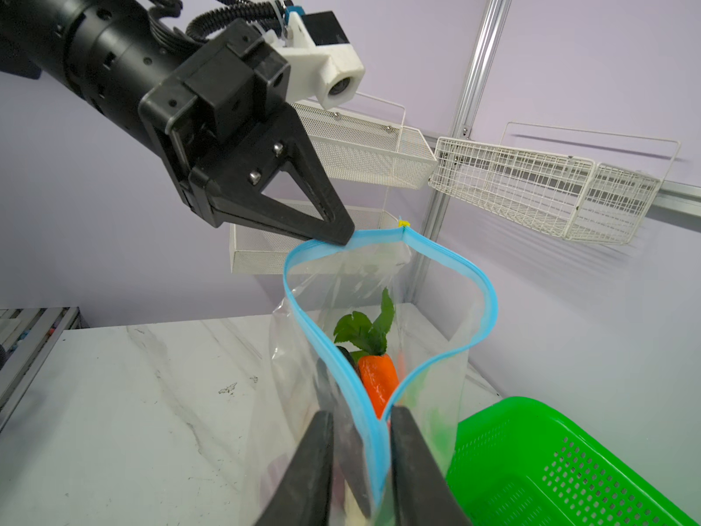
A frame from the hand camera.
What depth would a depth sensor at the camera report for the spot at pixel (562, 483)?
Approximately 38.5 cm.
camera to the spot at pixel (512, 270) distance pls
Approximately 57.1 cm.
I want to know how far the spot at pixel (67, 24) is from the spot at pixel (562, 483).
Approximately 60.4 cm.
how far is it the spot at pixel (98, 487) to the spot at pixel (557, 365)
Approximately 64.0 cm.
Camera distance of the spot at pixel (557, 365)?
Approximately 49.1 cm.
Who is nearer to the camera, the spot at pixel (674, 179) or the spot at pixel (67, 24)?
The spot at pixel (67, 24).
